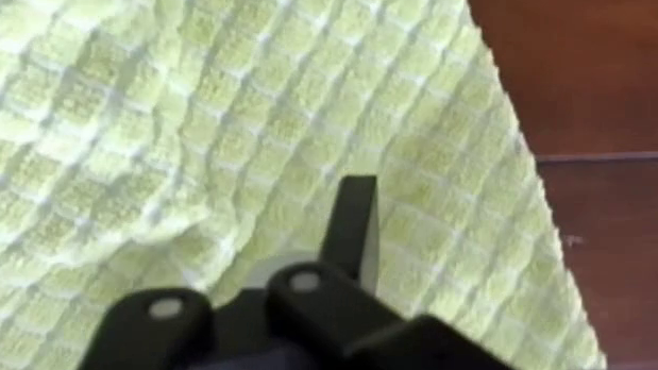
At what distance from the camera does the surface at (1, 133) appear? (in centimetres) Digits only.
15.9
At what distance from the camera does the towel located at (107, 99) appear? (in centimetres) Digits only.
16.4
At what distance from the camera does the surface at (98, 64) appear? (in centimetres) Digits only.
16.1
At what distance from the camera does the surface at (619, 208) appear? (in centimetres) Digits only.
22.4
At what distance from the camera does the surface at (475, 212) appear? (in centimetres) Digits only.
20.2
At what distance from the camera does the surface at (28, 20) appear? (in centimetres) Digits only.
15.1
